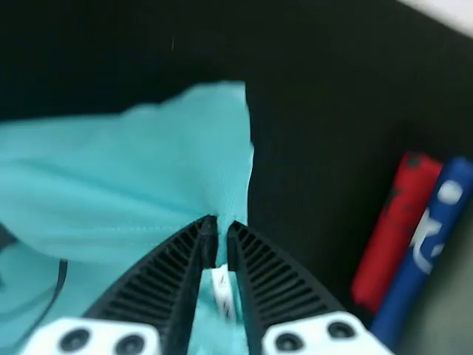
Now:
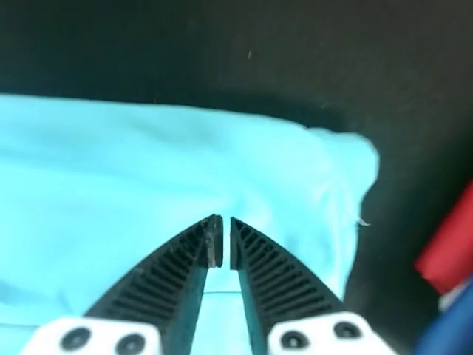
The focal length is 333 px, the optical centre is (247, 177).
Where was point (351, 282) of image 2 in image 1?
hidden
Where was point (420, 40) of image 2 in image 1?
[319, 112]
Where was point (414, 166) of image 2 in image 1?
[334, 208]
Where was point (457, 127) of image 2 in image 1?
[362, 173]
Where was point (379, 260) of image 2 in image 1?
hidden
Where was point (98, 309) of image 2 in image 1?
on the gripper
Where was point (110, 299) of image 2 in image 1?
on the gripper
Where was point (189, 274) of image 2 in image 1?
on the gripper
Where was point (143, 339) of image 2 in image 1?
on the gripper
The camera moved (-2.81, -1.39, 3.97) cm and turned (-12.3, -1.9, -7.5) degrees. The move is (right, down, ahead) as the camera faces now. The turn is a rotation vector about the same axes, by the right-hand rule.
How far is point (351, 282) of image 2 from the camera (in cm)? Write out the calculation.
In image 1: hidden, so can't triangulate
Estimated depth ~ 19.9 cm
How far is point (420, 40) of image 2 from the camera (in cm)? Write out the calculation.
In image 1: (319, 112)
Lens distortion: small
With the camera's turn undone = (319, 112) rotated by (12.3, 1.9, 7.5) degrees = (349, 44)
Disparity in x = 349 - 420 = -71 px
Pixels from centre = 349 - 247 = 102 px
Depth = (focal length * move right - pixels from centre * move ahead) / disparity = (333 * (-2.81) - 102 * 3.97) / (-71) = (-935.73 - 404.94) / (-71) = -1340.67 / (-71) = 18.9 cm
